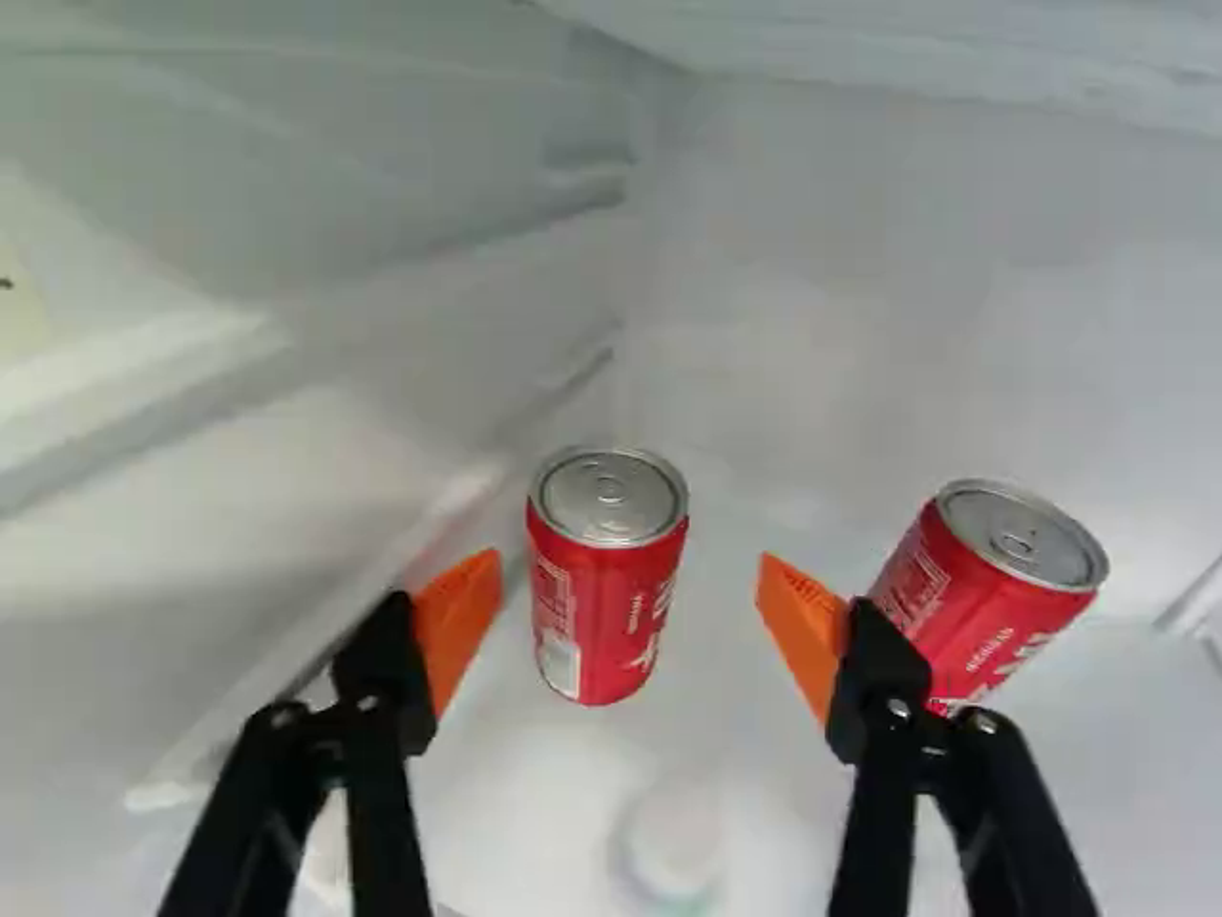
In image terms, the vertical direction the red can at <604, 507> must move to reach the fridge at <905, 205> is up.
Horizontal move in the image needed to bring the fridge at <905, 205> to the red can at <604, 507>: left.
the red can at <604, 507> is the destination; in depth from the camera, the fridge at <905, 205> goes closer
